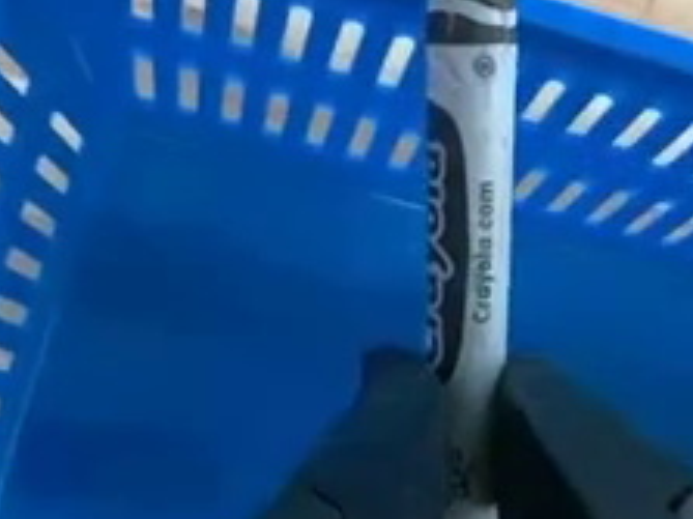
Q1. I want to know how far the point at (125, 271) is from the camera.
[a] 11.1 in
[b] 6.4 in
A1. b

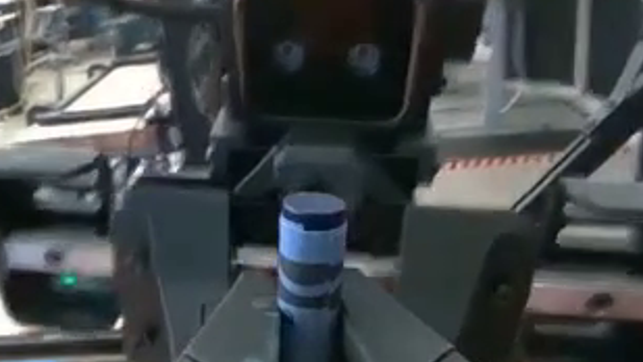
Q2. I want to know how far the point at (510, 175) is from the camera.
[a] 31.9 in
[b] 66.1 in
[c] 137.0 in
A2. c

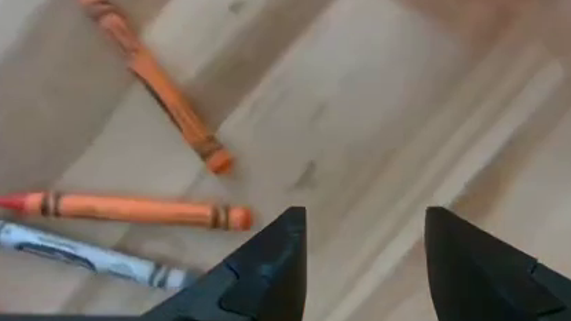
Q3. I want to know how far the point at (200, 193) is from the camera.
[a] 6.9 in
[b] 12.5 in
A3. a

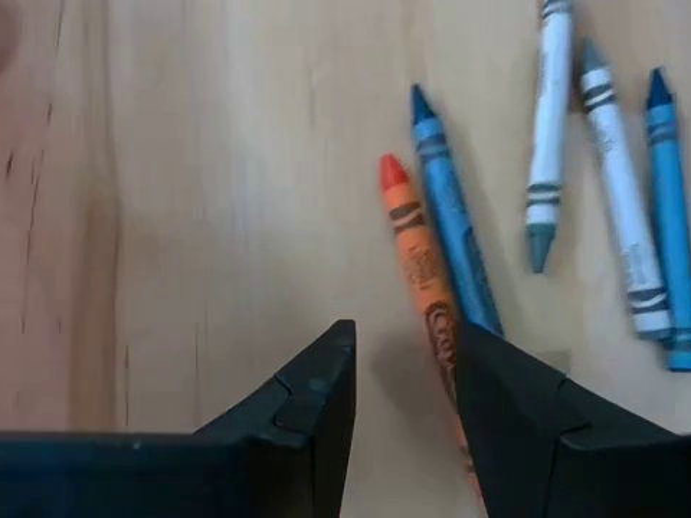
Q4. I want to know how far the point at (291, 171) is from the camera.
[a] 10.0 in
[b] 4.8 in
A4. b

